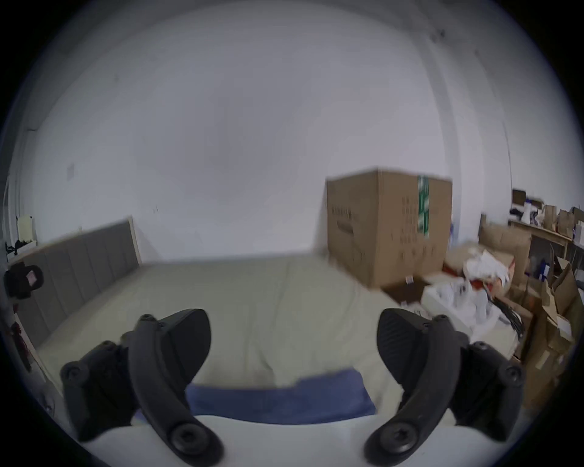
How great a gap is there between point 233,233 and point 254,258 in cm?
22.9

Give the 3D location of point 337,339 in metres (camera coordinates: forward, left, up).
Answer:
(0.460, -0.142, -0.329)

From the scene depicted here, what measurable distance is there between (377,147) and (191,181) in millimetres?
1400

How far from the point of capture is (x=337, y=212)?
1012 millimetres

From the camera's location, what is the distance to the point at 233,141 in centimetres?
100.9

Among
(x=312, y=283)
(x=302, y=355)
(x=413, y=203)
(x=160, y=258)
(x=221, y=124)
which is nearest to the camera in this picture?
(x=302, y=355)

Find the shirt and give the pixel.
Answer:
(277, 400)

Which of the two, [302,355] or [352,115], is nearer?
[302,355]

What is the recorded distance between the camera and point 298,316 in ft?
1.942

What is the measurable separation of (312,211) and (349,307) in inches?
28.46

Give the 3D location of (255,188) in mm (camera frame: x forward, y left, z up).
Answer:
(1095, 240, 302)

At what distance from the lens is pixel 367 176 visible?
65.1 centimetres

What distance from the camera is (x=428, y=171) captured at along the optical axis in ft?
4.137

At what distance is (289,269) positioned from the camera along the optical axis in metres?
1.048

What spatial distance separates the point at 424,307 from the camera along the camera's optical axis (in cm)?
49.1

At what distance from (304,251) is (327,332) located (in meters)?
0.758

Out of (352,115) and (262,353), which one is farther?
(352,115)

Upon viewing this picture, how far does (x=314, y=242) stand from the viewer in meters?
1.229
